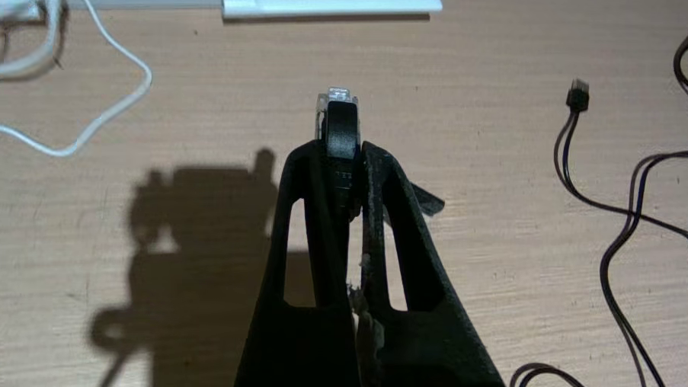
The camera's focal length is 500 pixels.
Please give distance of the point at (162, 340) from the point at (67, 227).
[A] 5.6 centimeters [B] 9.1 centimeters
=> [B]
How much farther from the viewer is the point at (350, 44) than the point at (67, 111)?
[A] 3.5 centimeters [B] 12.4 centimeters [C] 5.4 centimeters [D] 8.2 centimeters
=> [D]
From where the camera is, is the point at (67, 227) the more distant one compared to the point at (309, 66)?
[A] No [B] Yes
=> [A]
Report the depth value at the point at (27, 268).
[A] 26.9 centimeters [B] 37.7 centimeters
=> [A]
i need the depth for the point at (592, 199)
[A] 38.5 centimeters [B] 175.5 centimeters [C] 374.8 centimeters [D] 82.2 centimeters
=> [A]
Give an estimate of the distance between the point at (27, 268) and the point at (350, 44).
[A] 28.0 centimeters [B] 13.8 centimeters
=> [A]
